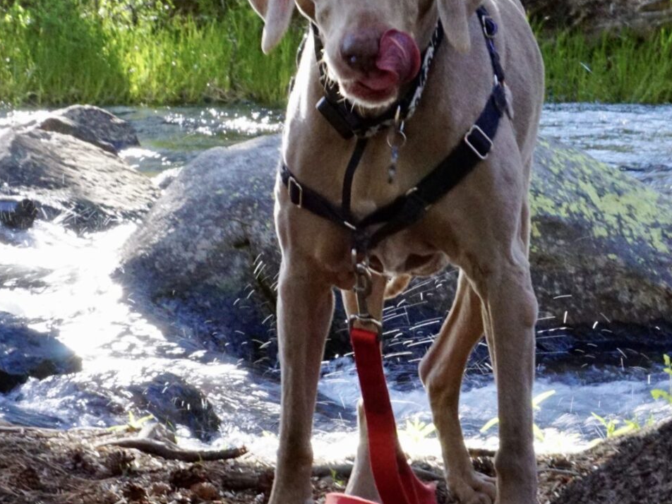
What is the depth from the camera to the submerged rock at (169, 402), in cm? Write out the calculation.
Edge pixels: (129, 386), (210, 437)
Actual size across the view ≈ 40.0 cm
Size in the image = √((210 - 129)² + (437 - 386)²) = 96 px
Focal length ≈ 1340 px
Distance = focal length × actual size / size in the image = 1340 × 40.0 / 96 = 558.3 cm
